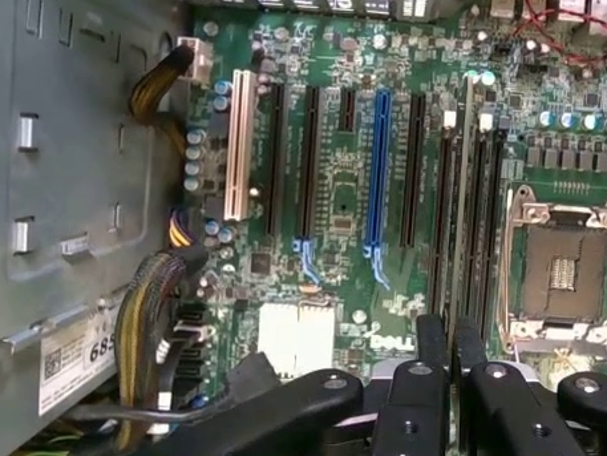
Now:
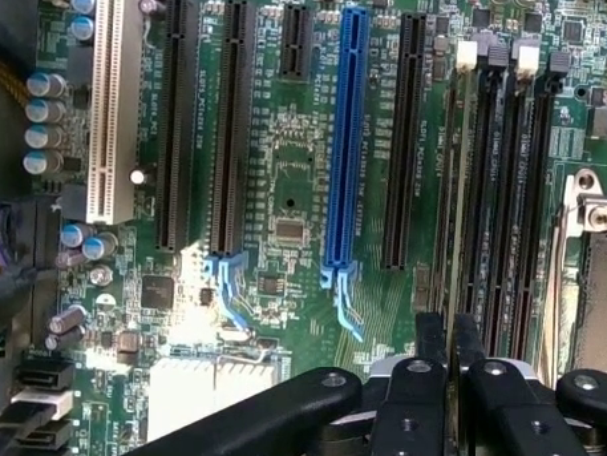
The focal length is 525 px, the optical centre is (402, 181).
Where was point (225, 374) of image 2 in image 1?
[304, 312]
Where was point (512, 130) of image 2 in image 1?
[478, 162]
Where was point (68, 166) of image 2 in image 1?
[206, 186]
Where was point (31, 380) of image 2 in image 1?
[186, 316]
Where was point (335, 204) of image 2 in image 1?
[372, 207]
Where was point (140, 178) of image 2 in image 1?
[255, 192]
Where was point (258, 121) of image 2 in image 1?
[323, 157]
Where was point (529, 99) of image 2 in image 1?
[489, 142]
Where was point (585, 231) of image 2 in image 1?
[524, 223]
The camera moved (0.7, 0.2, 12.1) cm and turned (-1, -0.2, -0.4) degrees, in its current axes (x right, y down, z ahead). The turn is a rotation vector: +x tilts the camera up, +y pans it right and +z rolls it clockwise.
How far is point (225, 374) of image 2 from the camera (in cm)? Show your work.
In image 1: (304, 312)
Lens distortion: small
Without the rotation = (304, 312) rotated by (1, 0.2, 0.4) degrees = (305, 302)
Disparity in x = 305 - 225 = 80 px
Pixels from centre = 305 - 402 = -97 px
Depth = (focal length × move right - pixels from centre × move ahead) / disparity = (525 × 0.7 - (-97) × 12.1) / 80 = (367.5 - (-1173.7)) / 80 = 1541.2 / 80 = 19.3 cm
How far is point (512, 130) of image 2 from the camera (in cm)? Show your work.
In image 1: (478, 162)
Lens distortion: small
Without the rotation = (478, 162) rotated by (1, 0.2, 0.4) degrees = (480, 153)
Disparity in x = 480 - 512 = -32 px
Pixels from centre = 480 - 402 = 78 px
Depth = (focal length × move right - pixels from centre × move ahead) / disparity = (525 × 0.7 - 78 × 12.1) / (-32) = (367.5 - 943.8) / (-32) = -576.3 / (-32) = 18.0 cm
